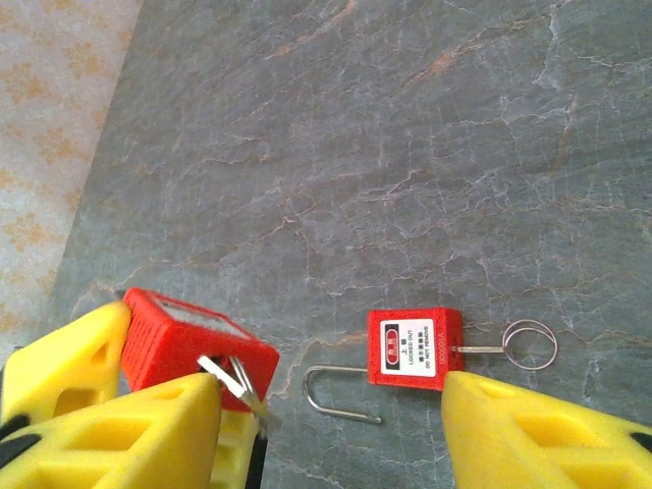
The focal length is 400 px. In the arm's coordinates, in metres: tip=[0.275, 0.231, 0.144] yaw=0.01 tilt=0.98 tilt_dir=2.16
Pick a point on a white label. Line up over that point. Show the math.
White label: pixel (405, 338)
Going straight down, the gripper lands at: (500, 379)
Gap right in the image ~ -0.038 m
Gap up in the image ~ 0.019 m
Image right, in the arm's axes = (cos(yaw), sin(yaw)) = (cos(0.01), sin(0.01)) = (1.000, 0.010)
Image up, in the arm's axes = (-sin(yaw), cos(yaw)) = (-0.010, 1.000)
Move = gap right * image right + gap up * image up = -0.038 * (1.000, 0.010) + 0.019 * (-0.010, 1.000) = (-0.038, 0.019) m
Goal = tip + move = (0.275, 0.231) + (-0.038, 0.019) = (0.237, 0.250) m
Length of the move = sqrt((-0.038)**2 + 0.019**2) = 0.042 m
Lined up before the move (within 0.02 m)? 0.042 >= 0.02, so no
